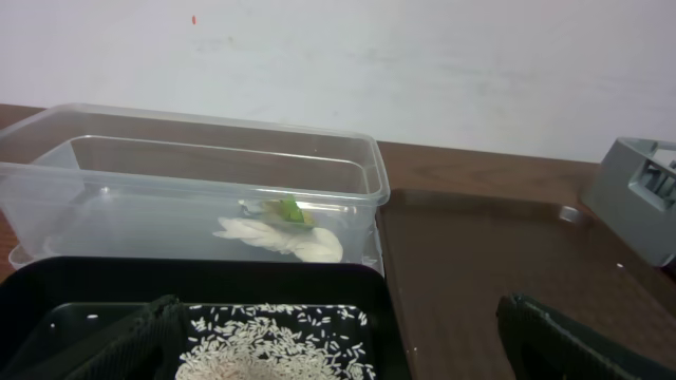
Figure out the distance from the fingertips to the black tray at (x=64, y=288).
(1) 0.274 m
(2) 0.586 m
1
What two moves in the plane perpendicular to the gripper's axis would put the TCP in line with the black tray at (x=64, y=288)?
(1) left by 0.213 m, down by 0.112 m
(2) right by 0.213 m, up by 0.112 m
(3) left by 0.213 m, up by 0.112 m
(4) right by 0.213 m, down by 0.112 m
1
